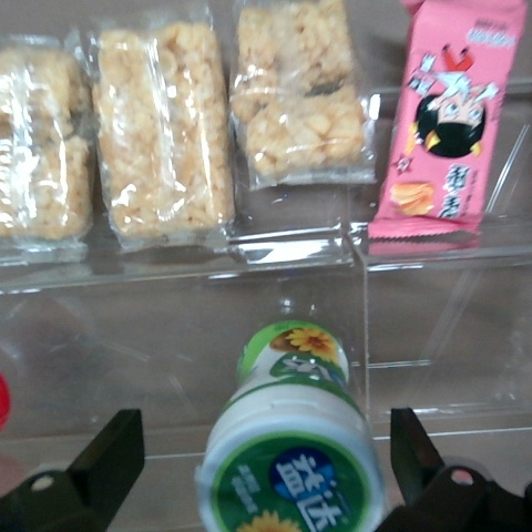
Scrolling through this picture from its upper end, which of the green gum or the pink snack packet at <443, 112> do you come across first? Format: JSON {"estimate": "the pink snack packet"}
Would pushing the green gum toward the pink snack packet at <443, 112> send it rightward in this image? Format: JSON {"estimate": "yes"}
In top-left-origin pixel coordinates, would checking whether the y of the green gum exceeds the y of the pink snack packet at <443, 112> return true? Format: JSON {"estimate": "yes"}
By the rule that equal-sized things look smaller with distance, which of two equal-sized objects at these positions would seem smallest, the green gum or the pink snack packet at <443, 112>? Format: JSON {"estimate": "the pink snack packet"}
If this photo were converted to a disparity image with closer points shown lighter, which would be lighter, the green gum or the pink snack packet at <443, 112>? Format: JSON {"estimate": "the green gum"}
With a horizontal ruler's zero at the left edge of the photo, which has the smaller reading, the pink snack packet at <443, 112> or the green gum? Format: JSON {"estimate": "the green gum"}
